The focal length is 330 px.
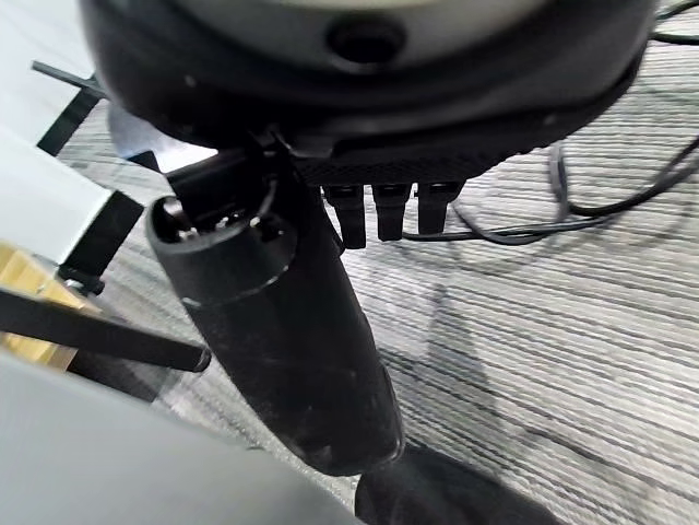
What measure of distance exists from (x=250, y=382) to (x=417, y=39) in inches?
2.68

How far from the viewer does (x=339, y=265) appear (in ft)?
0.243

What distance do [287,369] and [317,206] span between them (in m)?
0.035

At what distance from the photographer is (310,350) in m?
0.070

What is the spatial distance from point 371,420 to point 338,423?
0.010 metres

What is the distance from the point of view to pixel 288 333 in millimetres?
66

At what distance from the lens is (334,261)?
72 mm

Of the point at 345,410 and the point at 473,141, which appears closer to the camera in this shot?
the point at 473,141

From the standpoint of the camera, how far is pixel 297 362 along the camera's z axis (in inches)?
2.77

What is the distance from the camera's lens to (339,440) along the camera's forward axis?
8.9 cm

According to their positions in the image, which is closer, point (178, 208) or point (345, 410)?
point (178, 208)

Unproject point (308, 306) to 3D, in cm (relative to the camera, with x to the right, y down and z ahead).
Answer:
(-0.8, 0.7, 6.6)

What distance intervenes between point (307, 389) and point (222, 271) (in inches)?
1.38

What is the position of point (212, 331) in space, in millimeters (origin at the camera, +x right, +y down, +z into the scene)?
(-26, 12, 64)

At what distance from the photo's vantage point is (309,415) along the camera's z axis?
8.1 cm

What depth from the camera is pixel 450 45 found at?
1.67 inches

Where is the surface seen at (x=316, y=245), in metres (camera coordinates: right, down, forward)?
(-0.006, -0.005, 0.066)

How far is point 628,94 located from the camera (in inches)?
8.10

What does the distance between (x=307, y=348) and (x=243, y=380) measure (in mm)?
16

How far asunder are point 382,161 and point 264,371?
0.160 feet
